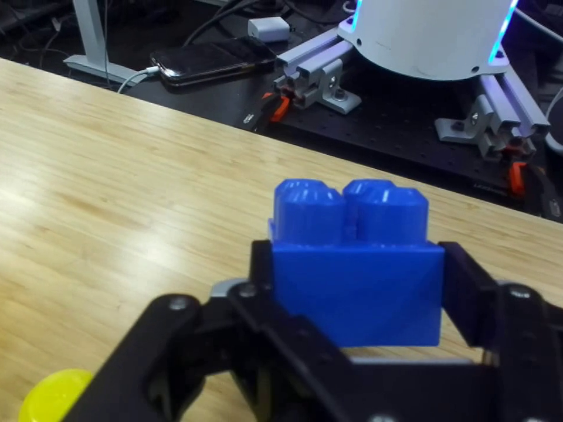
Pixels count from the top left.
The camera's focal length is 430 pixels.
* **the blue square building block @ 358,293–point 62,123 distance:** 294 millimetres.
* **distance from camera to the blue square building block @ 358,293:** 151 millimetres.
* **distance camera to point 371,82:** 511 millimetres.
